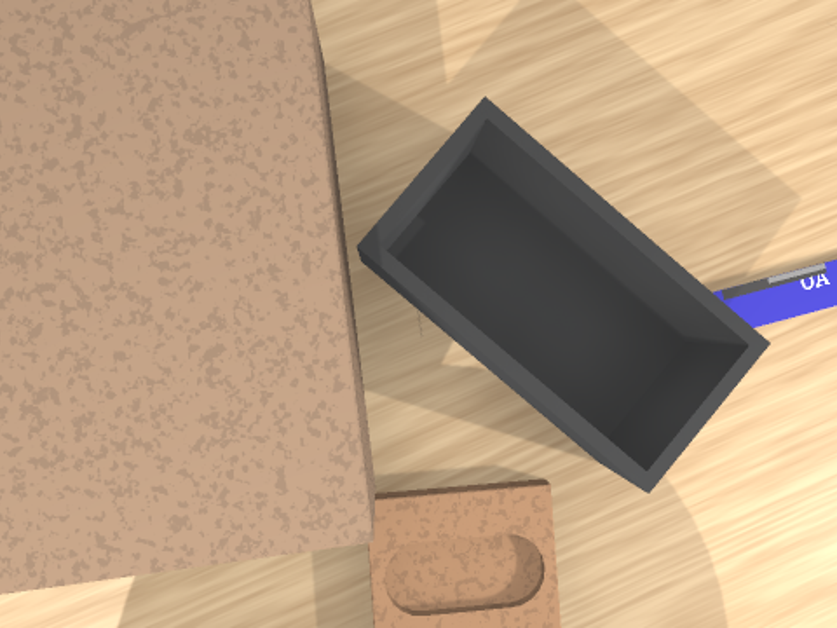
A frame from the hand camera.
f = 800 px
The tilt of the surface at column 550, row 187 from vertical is 0 deg.
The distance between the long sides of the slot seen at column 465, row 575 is 3.0 centimetres.
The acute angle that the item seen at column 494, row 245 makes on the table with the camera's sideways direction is 40 deg.
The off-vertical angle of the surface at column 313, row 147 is 89 deg.
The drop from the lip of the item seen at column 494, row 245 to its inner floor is 6.0 centimetres.
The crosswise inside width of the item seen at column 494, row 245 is 5.9 centimetres.
